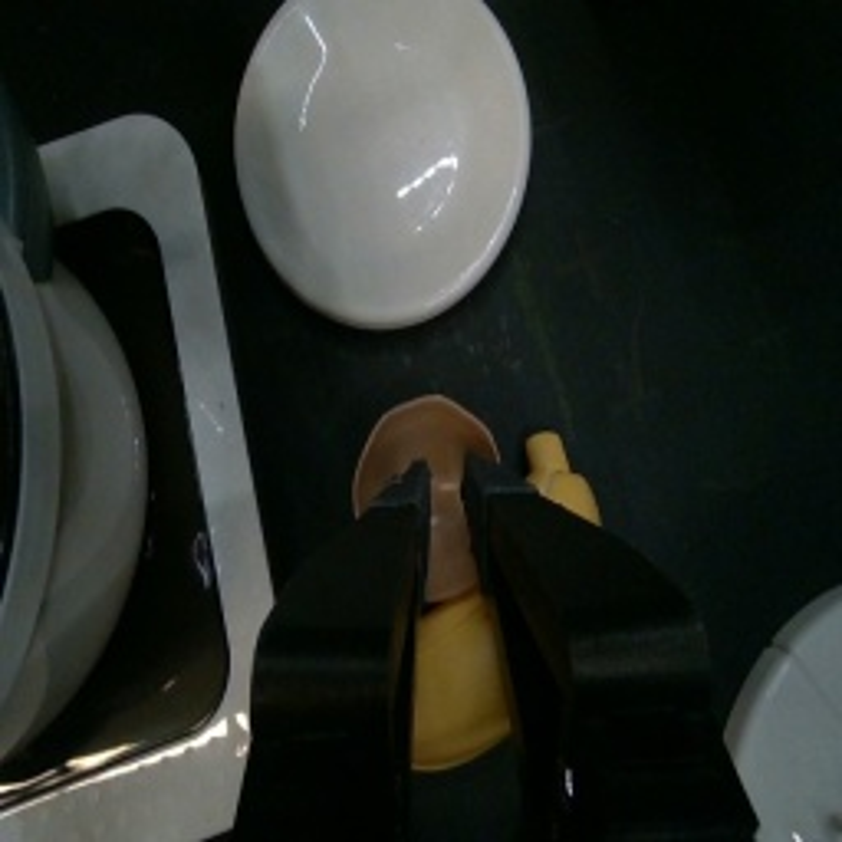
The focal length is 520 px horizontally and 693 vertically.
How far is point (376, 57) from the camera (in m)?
0.178
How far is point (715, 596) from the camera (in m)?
0.167
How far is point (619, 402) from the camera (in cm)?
17.4
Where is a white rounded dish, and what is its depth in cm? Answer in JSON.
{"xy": [383, 149], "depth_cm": 17.5}
